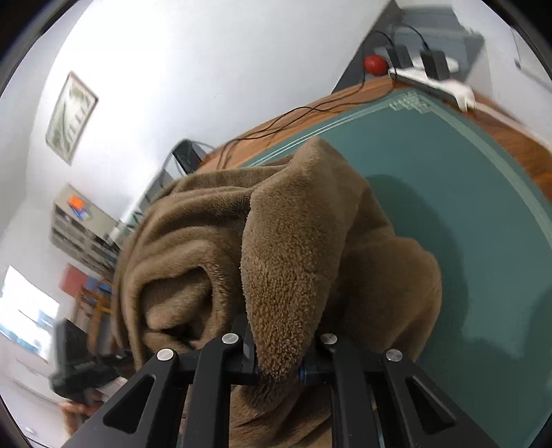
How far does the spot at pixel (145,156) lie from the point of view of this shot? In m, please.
Approx. 1.830 m.
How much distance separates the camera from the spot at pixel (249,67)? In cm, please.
Approx. 124.3 cm.
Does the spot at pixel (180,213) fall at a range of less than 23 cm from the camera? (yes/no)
Yes.
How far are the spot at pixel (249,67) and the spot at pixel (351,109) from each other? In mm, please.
Approx. 1474 mm.
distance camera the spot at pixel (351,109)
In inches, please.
Approx. 13.9 in.
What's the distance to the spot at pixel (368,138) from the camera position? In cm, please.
Approx. 27.8 cm.
